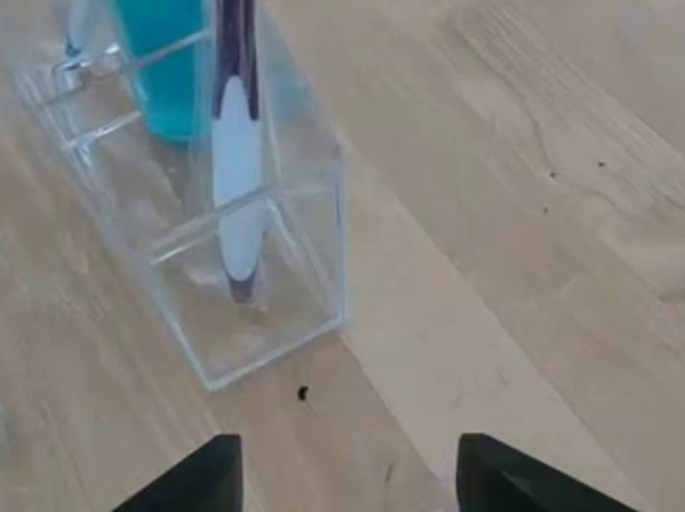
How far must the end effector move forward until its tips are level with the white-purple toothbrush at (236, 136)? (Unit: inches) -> 4
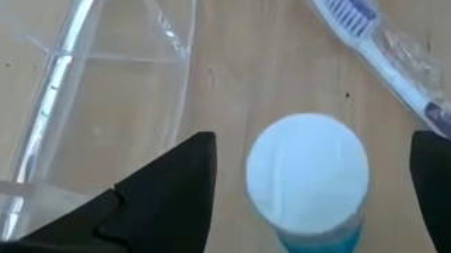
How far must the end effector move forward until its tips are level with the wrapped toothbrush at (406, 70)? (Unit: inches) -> 3
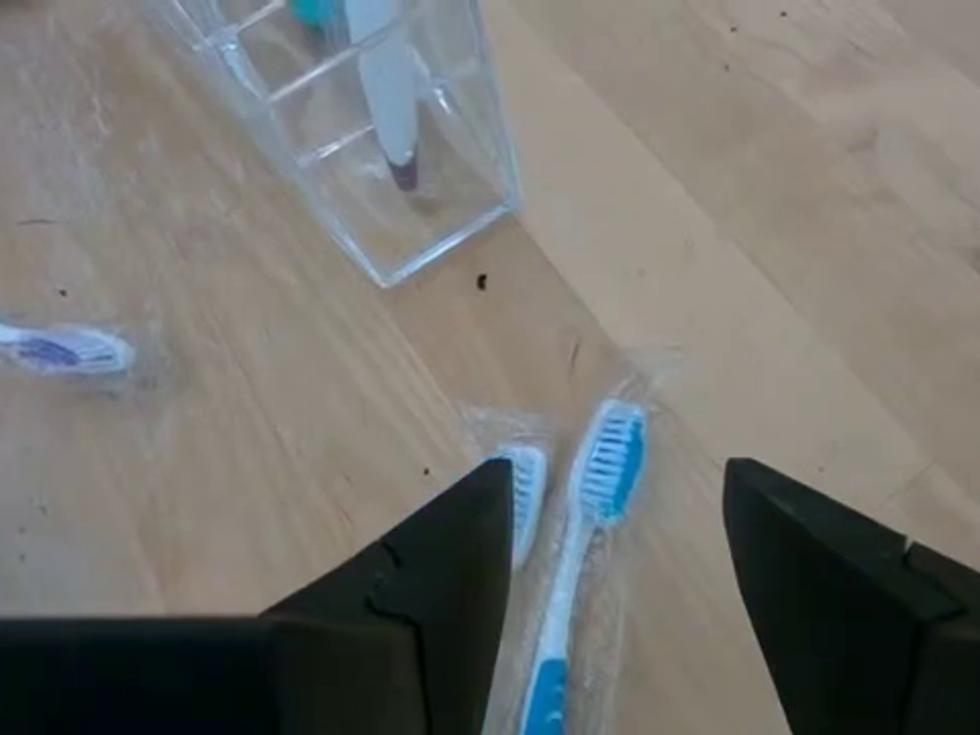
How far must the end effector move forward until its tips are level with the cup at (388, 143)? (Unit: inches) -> 4
